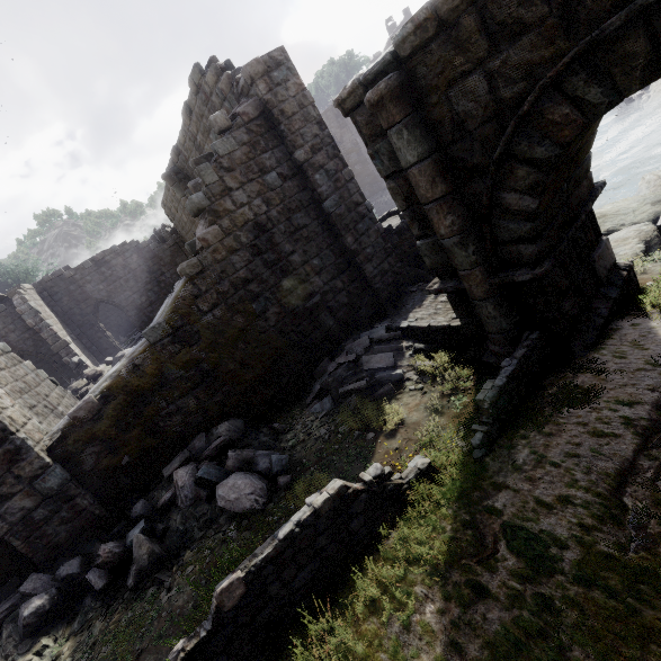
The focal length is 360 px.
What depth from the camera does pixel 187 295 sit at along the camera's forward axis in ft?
27.9

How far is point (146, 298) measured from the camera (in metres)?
25.6

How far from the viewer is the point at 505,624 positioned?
125 inches

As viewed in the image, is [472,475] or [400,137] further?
[400,137]

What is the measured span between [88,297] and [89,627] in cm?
2281

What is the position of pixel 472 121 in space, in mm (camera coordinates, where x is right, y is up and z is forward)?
(1909, 2823, 4758)

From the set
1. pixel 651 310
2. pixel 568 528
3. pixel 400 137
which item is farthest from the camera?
pixel 651 310

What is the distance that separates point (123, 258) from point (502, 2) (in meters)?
26.5

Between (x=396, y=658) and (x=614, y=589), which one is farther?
(x=396, y=658)

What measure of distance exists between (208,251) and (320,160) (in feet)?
12.7

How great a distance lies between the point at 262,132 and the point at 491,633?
1021cm

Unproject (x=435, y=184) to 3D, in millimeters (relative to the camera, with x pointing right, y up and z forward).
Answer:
(1597, 2238, 5421)

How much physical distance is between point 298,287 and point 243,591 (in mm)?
7132

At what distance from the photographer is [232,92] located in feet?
32.9

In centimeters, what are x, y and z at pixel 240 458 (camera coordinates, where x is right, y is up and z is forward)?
(-179, -254, 726)

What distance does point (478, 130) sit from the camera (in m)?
4.78

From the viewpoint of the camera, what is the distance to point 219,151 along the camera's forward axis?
864 centimetres

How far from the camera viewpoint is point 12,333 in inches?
875

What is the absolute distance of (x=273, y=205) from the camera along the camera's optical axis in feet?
30.7

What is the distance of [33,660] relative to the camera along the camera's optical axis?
5694mm

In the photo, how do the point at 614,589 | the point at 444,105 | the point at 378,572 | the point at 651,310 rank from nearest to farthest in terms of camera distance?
the point at 614,589
the point at 378,572
the point at 444,105
the point at 651,310

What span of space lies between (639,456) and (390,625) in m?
3.20

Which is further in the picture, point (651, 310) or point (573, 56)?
point (651, 310)
